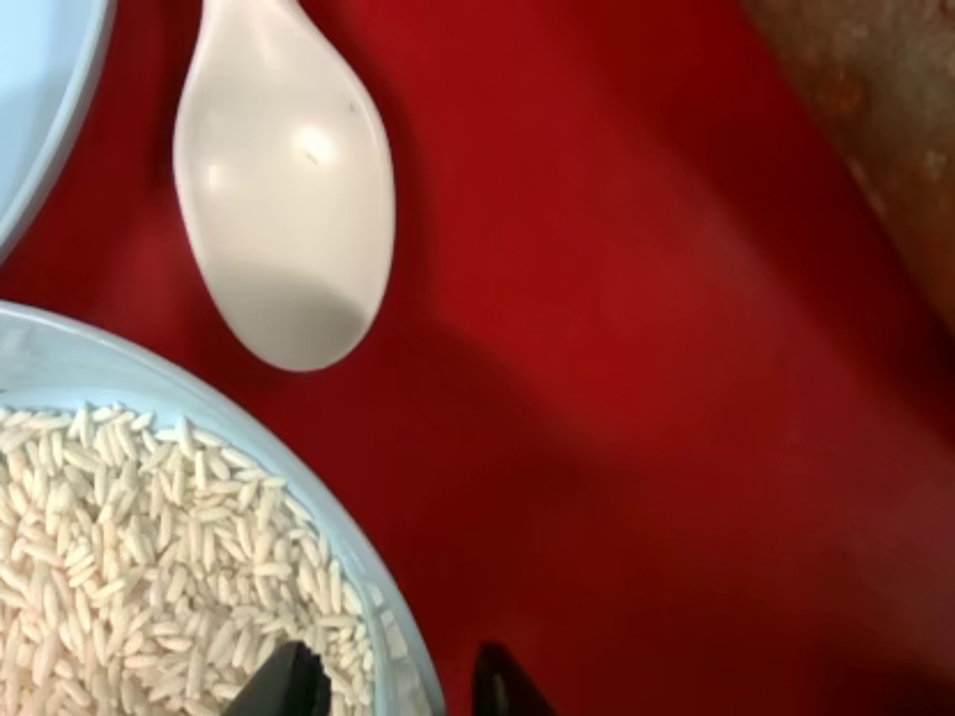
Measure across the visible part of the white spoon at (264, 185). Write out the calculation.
Real span ≈ 3.2 cm
Edges: (176, 185), (392, 185)
Span in the image = 392 - 176 = 216 px
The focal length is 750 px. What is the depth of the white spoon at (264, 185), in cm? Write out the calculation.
Depth = focal length × real span / span in the image = 750 × 3.2 / 216 = 11.1 cm
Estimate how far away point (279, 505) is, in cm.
11.6
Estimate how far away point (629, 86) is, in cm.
11.7
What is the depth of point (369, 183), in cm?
11.1
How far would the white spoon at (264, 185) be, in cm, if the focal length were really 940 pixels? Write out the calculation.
Depth = focal length × real span / span in the image = 940 × 3.2 / 216 = 13.9 cm
